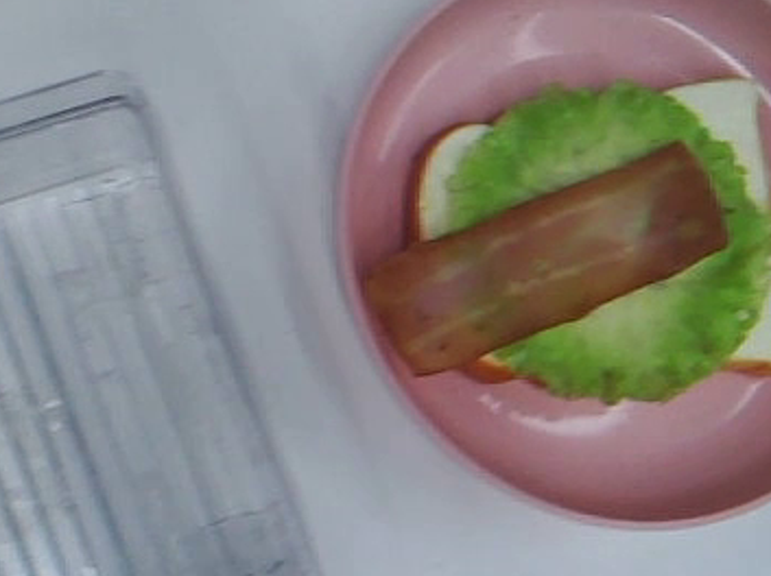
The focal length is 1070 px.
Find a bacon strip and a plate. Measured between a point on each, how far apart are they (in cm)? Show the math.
Bacon strip: at (455, 297), depth ~ 37.3 cm
Plate: at (708, 454), depth ~ 40.2 cm
Gap in the image plane ~ 11.3 cm
Depth gap = 40.2 - 37.3 = 2.9 cm
Distance = sqrt(gap in the image plane**2 + depth gap**2) = sqrt(11.3**2 + 2.9**2) = 11.7 cm
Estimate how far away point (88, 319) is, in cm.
39.5
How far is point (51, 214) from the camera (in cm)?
39.6
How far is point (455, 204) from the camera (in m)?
0.379
